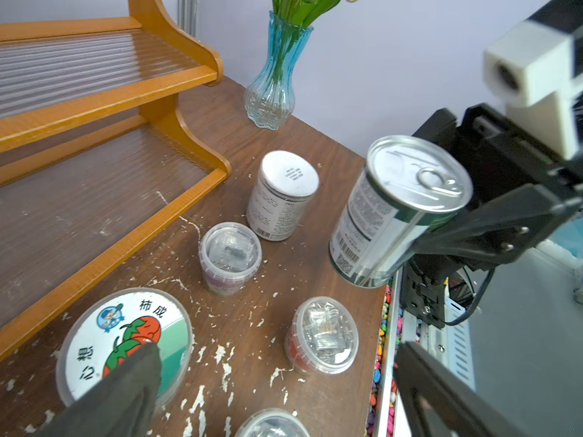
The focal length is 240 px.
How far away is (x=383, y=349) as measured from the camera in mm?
351

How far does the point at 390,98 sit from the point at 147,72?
51.4 centimetres

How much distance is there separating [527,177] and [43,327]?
40.3 cm

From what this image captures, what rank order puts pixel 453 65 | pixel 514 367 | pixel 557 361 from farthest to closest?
pixel 453 65 → pixel 557 361 → pixel 514 367

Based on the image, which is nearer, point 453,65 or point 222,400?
point 222,400

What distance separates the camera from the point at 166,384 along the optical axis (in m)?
0.163

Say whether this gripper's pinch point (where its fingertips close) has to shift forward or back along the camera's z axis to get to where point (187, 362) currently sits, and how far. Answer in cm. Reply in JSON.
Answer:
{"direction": "forward", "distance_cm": 8.0}

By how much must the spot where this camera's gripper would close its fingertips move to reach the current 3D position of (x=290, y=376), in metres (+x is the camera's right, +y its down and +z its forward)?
(0.005, 0.115, 0.180)

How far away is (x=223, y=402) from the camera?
0.238 meters

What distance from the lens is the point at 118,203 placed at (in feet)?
1.035

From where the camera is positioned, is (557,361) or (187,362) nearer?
(187,362)

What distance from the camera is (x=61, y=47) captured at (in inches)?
8.98

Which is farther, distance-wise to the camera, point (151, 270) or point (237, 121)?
point (237, 121)

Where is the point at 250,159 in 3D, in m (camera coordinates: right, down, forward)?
(-0.081, -0.108, 0.475)

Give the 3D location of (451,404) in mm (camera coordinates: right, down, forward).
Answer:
(42, 46, 69)

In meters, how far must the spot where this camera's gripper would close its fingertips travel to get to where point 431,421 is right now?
0.053

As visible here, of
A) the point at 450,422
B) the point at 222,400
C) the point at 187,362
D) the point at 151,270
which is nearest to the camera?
the point at 450,422

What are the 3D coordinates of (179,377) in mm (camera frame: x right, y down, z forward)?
(-79, 104, 168)

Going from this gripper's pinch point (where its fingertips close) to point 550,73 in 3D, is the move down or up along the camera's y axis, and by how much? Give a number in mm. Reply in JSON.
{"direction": "up", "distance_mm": 112}

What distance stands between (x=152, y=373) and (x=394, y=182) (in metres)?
0.158

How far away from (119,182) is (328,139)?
474 mm

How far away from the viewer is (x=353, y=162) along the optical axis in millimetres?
609

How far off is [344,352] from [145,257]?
0.813 feet

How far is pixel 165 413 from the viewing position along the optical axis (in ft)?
0.712

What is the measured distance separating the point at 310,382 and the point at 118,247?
10.18 inches

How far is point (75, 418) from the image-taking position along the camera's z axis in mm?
59

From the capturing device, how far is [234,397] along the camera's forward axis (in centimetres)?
24.4
